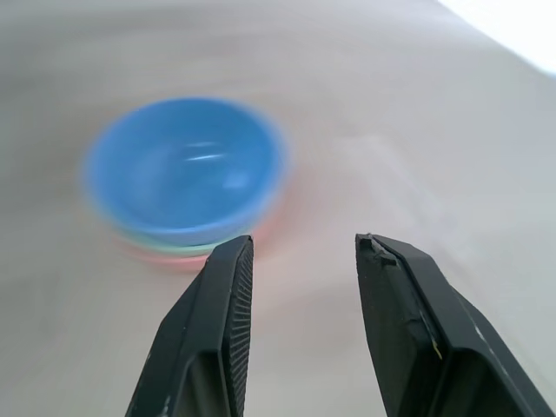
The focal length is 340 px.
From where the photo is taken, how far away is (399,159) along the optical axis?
388 mm

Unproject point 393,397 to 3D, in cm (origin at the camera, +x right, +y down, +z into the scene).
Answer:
(2.5, 3.9, 6.9)

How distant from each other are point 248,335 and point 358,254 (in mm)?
38

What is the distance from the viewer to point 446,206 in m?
0.356

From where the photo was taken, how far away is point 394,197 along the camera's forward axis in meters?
0.353

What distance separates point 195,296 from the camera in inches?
2.71

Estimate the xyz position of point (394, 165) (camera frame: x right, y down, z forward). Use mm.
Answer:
(135, -48, 381)

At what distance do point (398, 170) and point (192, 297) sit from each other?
34.9 cm

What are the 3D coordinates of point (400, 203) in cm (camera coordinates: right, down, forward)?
(12.9, -0.5, 34.9)

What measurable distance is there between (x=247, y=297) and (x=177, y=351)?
0.090ft

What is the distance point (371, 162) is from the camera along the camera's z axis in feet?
1.237

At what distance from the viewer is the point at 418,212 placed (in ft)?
1.135

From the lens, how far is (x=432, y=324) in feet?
0.202

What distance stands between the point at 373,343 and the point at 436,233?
286 mm

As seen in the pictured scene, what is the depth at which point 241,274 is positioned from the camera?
80 millimetres

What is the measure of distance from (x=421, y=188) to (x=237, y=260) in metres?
0.333

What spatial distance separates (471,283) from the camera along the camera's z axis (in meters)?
0.306

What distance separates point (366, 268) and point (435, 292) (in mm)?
25
